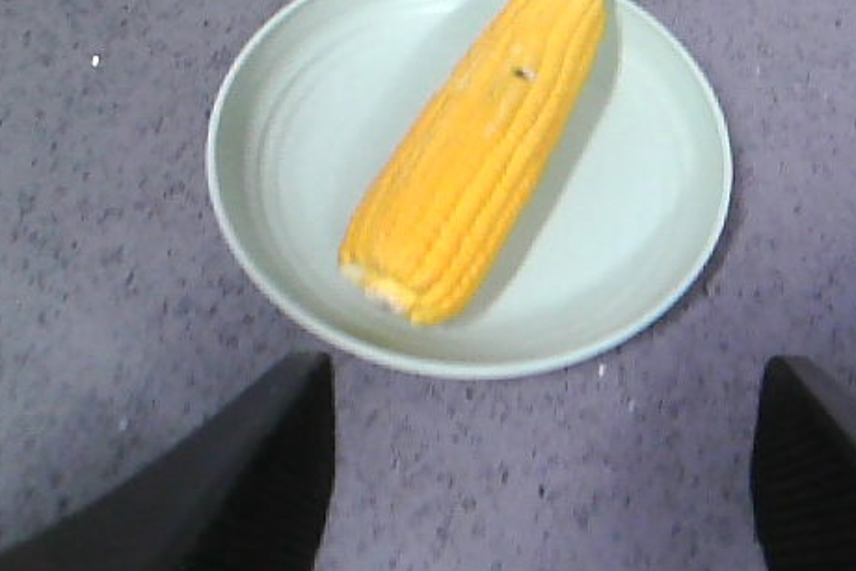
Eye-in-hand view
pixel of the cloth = not in the image
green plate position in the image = x=646, y=185
